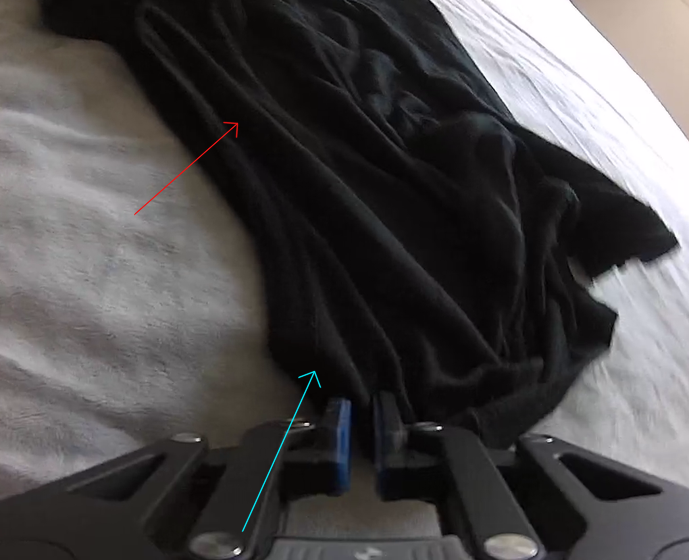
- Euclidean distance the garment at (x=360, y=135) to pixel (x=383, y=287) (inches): 3.4
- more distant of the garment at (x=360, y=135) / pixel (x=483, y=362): garment at (x=360, y=135)
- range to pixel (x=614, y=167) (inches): 19.8
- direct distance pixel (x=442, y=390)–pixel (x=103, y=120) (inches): 6.1
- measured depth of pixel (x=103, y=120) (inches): 6.6
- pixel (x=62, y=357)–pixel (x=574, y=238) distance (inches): 11.3
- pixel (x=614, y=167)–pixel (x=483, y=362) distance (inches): 17.5
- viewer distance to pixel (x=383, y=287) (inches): 7.2
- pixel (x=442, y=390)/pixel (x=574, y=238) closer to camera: pixel (x=442, y=390)
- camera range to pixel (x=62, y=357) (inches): 4.7
